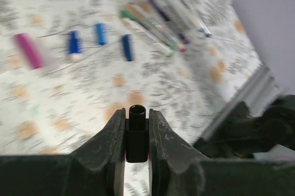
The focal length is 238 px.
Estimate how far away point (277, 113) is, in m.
0.358
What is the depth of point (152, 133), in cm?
10.4
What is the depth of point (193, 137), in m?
0.401
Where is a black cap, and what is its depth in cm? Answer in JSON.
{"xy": [137, 138], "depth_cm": 12.3}
